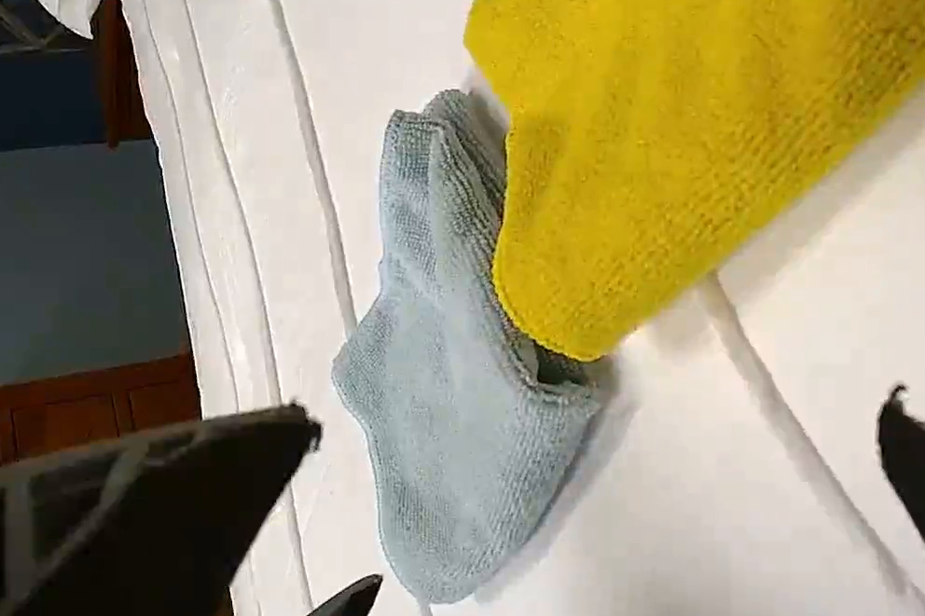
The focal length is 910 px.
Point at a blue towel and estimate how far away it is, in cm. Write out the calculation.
Position in the image: (476, 419)
Edges: (388, 125), (515, 552)
Size in pixels = sqrt((515 - 388)**2 + (552 - 125)**2) = 445 px
Physical size ~ 15.2 cm
Distance from the camera = focal length * physical size / size in pixels = 910 * 15.2 / 445 = 31.1 cm
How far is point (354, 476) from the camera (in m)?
0.462
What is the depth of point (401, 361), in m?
0.351
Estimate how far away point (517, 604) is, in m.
0.314
